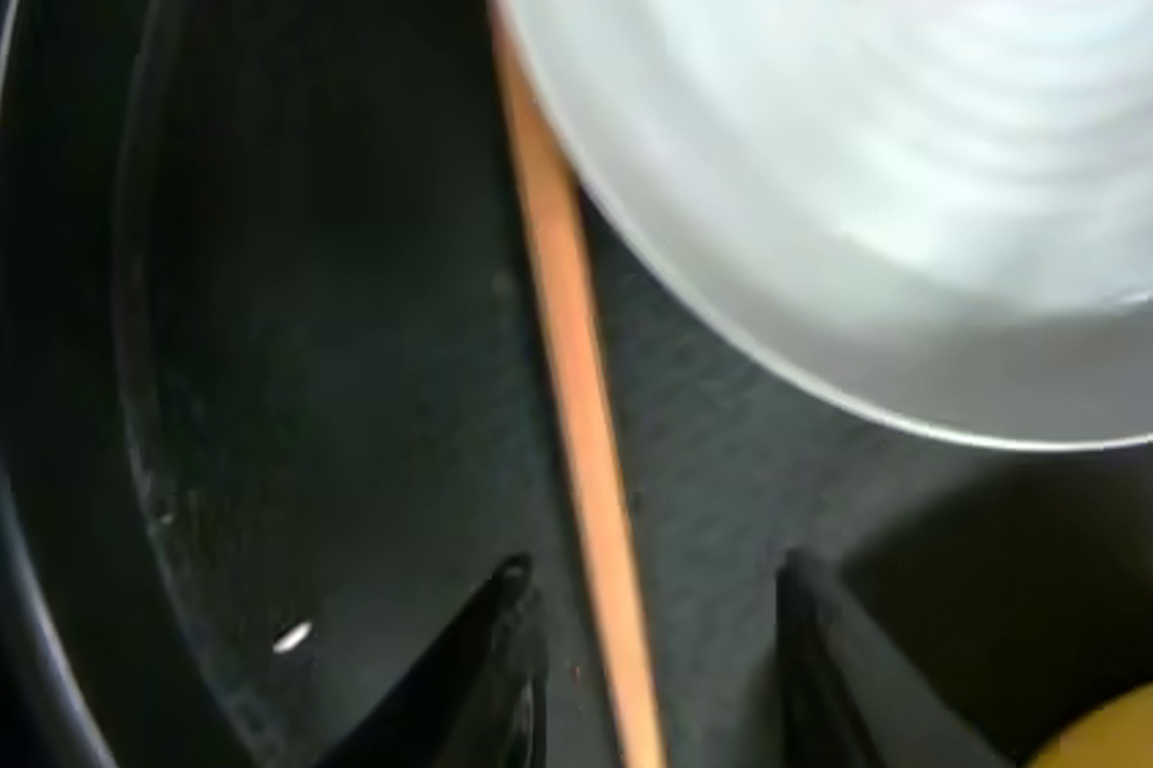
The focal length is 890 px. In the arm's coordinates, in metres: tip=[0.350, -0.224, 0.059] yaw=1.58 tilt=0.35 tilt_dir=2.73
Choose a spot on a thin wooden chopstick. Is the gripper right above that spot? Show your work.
Thin wooden chopstick: at (575, 340)
Spot straight below the gripper: (610, 430)
Error right in the image ≈ -0.006 m
Error up in the image ≈ 0.016 m
Image right, in the arm's axes = (cos(yaw), sin(yaw)) = (cos(1.58), sin(1.58)) = (-0.009, 1.000)
Image up, in the arm's axes = (-sin(yaw), cos(yaw)) = (-1.000, -0.009)
Move = error right · image right + error up · image up = -0.006 · (-0.009, 1.000) + 0.016 · (-1.000, -0.009) = (-0.016, -0.006) m
Target = tip + move = (0.350, -0.224) + (-0.016, -0.006) = (0.334, -0.230) m
Distance to move = √((-0.016)² + (-0.006)²) = 0.017 m
Lined up (within 0.02 m)? 0.017 < 0.02, so yes
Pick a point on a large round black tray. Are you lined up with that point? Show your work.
Large round black tray: at (206, 340)
Spot straight below the gripper: (610, 430)
Error right in the image ≈ -0.066 m
Error up in the image ≈ 0.018 m
Image right, in the arm's axes = (cos(yaw), sin(yaw)) = (cos(1.58), sin(1.58)) = (-0.009, 1.000)
Image up, in the arm's axes = (-sin(yaw), cos(yaw)) = (-1.000, -0.009)
Move = error right · image right + error up · image up = -0.066 · (-0.009, 1.000) + 0.018 · (-1.000, -0.009) = (-0.017, -0.066) m
Target = tip + move = (0.350, -0.224) + (-0.017, -0.066) = (0.333, -0.290) m
Distance to move = √((-0.017)² + (-0.066)²) = 0.068 m
Lined up (within 0.02 m)? 0.068 ≥ 0.02, so no
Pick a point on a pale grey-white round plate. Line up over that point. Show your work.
Pale grey-white round plate: at (995, 261)
Spot straight below the gripper: (610, 430)
Error right in the image ≈ 0.069 m
Error up in the image ≈ 0.029 m
Image right, in the arm's axes = (cos(yaw), sin(yaw)) = (cos(1.58), sin(1.58)) = (-0.009, 1.000)
Image up, in the arm's axes = (-sin(yaw), cos(yaw)) = (-1.000, -0.009)
Move = error right · image right + error up · image up = 0.069 · (-0.009, 1.000) + 0.029 · (-1.000, -0.009) = (-0.030, 0.069) m
Target = tip + move = (0.350, -0.224) + (-0.030, 0.069) = (0.320, -0.155) m
Distance to move = √((-0.030)² + 0.069²) = 0.075 m
Lined up already (within 0.02 m)? 0.075 ≥ 0.02, so no
